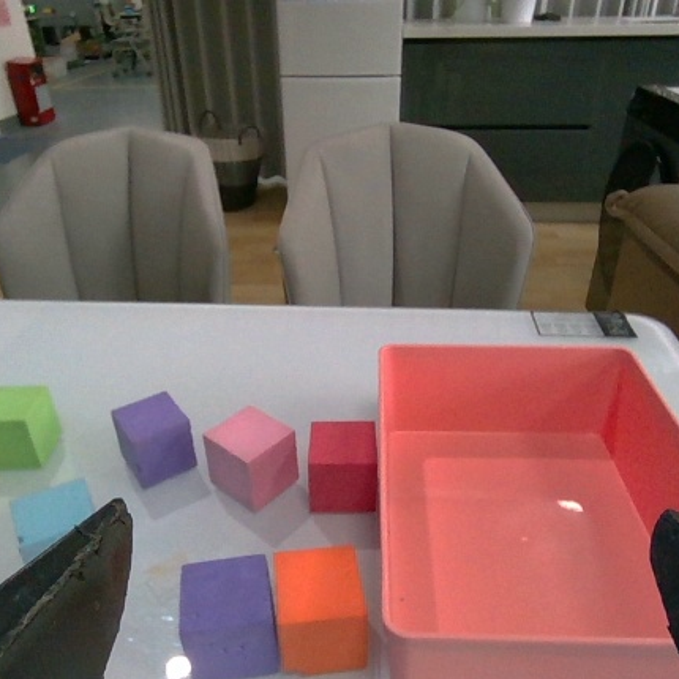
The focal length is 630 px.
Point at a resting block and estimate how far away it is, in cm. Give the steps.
Location: (253, 449)
Edge pixels: (225, 421), (280, 492)
Size in the image = sqrt((280 - 225)^2 + (492 - 421)^2) = 90 px
Physical size: about 8.4 cm
Depth = focal length * physical size / size in the image = 630 * 8.4 / 90 = 58.8 cm
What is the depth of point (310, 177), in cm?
109.9
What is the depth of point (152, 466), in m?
0.595
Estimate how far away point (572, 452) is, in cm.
64.1
